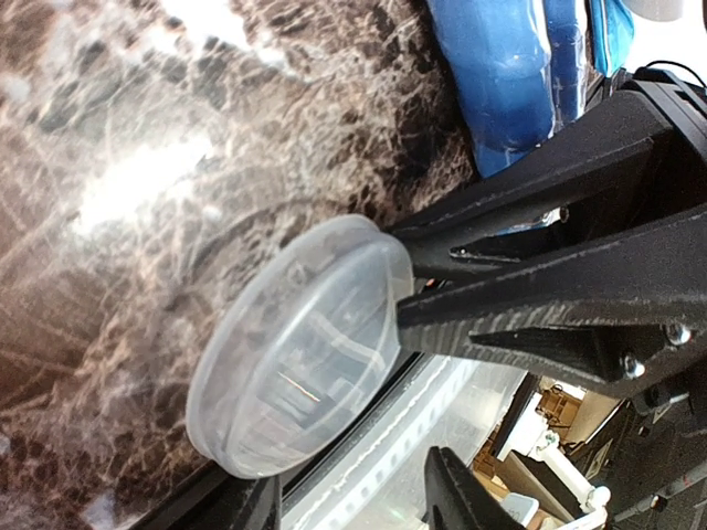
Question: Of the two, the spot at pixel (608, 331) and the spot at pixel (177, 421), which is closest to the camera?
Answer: The spot at pixel (177, 421)

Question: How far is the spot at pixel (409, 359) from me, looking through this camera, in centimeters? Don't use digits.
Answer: Fourteen centimetres

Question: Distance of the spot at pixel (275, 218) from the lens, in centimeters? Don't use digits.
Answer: Seven centimetres

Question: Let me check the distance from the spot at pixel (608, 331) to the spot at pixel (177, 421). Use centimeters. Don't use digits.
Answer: Eleven centimetres

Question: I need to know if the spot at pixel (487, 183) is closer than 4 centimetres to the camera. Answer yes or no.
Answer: No

